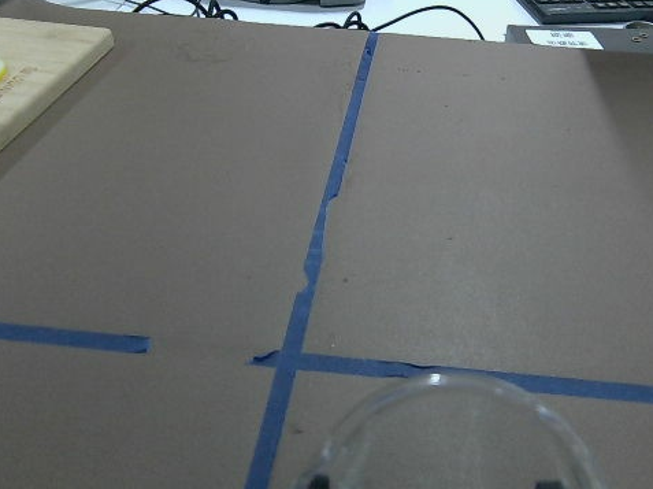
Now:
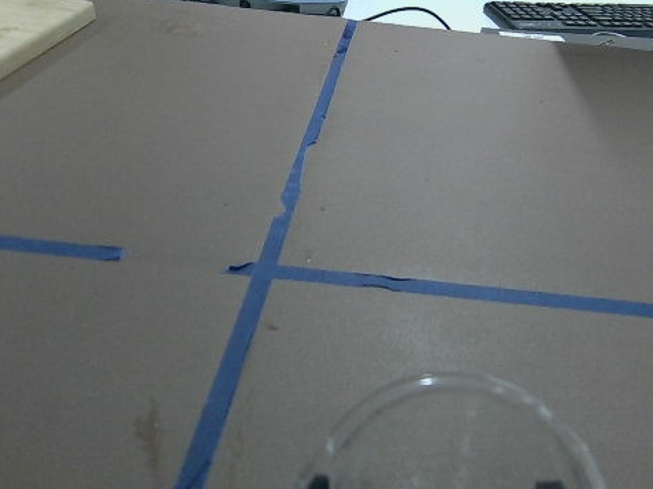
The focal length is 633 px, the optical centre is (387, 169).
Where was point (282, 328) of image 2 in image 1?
[307, 430]
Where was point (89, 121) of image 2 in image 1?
[112, 178]
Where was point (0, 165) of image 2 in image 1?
[27, 237]
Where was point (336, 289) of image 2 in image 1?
[359, 381]
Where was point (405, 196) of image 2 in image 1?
[429, 260]
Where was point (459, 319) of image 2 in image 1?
[482, 415]
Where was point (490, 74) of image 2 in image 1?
[516, 97]
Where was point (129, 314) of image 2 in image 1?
[157, 418]
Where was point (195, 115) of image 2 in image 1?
[216, 166]
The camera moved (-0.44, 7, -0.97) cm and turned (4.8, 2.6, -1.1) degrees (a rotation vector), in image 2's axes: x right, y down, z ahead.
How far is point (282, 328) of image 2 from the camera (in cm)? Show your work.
Match in image 1: (307, 430)
Lens distortion: small
Without the rotation = (307, 430) rotated by (-4.8, -2.6, 1.1) degrees = (268, 495)
Parallax in y = 495 - 328 = 167 px
Pixels from centre = 495 - 169 = 326 px
Depth = (focal length * move down - pixels from centre * move ahead) / parallax = (633 * 7 - 326 * (-0.97)) / 167 = (4431 - (-316.22)) / 167 = 4747.22 / 167 = 28.4 cm
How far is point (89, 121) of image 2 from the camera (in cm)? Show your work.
Match in image 1: (112, 178)
Lens distortion: small
Without the rotation = (112, 178) rotated by (-4.8, -2.6, 1.1) degrees = (75, 226)
Parallax in y = 226 - 121 = 105 px
Pixels from centre = 226 - 169 = 57 px
Depth = (focal length * move down - pixels from centre * move ahead) / parallax = (633 * 7 - 57 * (-0.97)) / 105 = (4431 - (-55.29)) / 105 = 4486.29 / 105 = 42.7 cm
